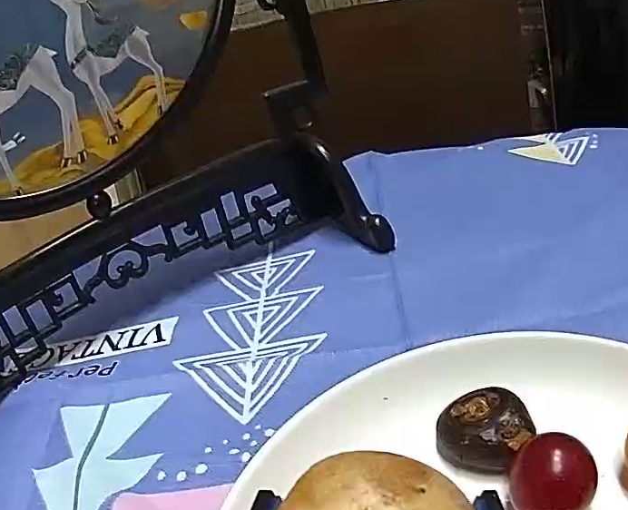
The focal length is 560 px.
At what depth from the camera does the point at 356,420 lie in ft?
0.821

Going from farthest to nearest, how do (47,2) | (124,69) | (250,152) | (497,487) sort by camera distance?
1. (250,152)
2. (124,69)
3. (47,2)
4. (497,487)

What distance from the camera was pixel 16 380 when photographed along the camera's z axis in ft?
1.287

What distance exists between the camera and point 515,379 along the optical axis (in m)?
0.255

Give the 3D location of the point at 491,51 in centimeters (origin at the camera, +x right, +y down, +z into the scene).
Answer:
(34.2, -42.8, 104.5)

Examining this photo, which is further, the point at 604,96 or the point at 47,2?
the point at 604,96

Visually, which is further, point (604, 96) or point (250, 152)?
point (604, 96)

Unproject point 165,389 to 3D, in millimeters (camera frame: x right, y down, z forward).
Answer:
(-97, 84, 345)

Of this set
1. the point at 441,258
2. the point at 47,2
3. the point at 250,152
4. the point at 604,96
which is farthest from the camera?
the point at 604,96

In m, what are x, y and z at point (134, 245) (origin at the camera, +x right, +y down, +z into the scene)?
(-0.137, -0.011, 0.415)

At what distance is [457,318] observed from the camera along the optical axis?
0.342 metres

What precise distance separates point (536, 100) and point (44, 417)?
1.068 metres

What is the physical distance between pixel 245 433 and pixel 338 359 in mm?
74

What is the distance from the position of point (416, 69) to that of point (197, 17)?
77.8cm

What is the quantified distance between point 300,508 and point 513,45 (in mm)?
1128

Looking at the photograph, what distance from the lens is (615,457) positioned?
8.37 inches

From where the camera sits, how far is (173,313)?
43.1 cm

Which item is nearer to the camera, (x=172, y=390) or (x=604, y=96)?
(x=172, y=390)

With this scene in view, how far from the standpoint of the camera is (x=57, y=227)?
116.4 cm

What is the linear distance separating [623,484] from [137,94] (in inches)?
15.15

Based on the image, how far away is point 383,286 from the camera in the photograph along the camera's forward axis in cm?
39.4

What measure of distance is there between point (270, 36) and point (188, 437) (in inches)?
37.29

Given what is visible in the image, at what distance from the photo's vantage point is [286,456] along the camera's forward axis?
0.760ft
